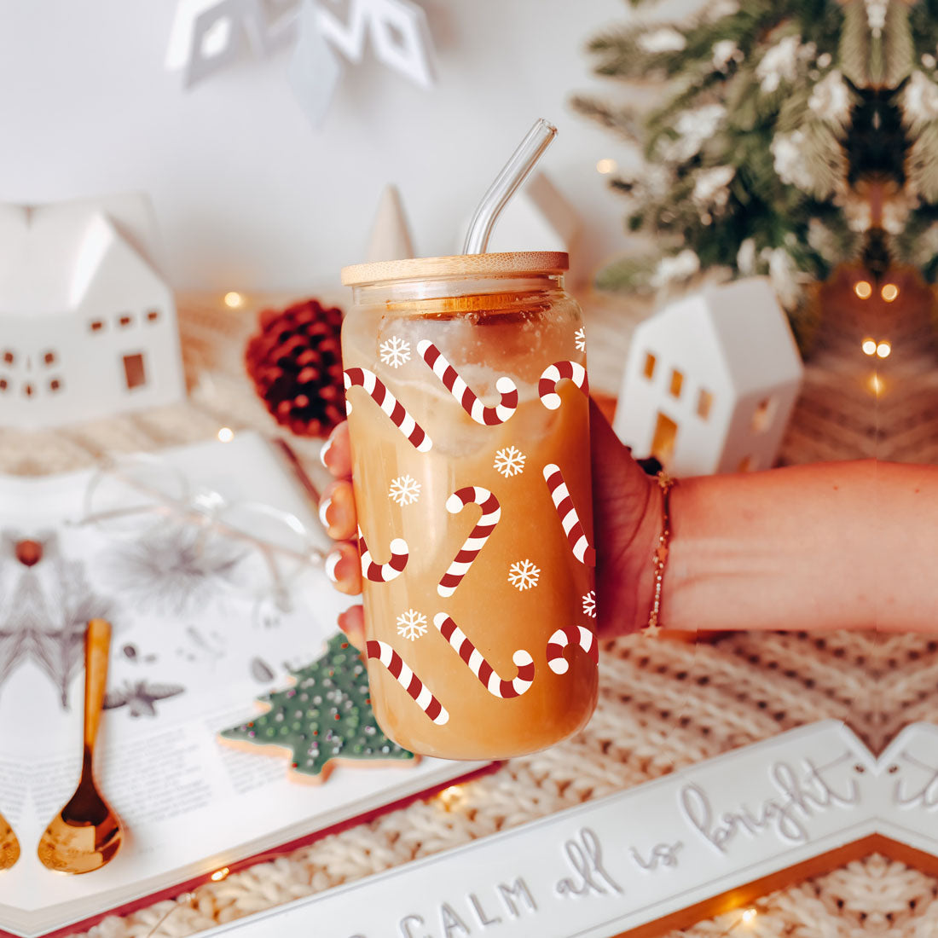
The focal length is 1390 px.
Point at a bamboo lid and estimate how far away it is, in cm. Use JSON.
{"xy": [459, 268], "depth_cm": 40.5}
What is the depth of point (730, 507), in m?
0.539
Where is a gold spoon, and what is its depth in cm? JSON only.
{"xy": [86, 807], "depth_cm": 46.9}
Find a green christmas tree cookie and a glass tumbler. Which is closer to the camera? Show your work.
Green christmas tree cookie: at (321, 718), depth ≈ 51.1 cm
Glass tumbler: at (474, 500), depth ≈ 42.5 cm
Comparison: 42.5 < 51.1
Answer: glass tumbler
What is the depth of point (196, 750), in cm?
50.3
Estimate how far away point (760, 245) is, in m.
0.739
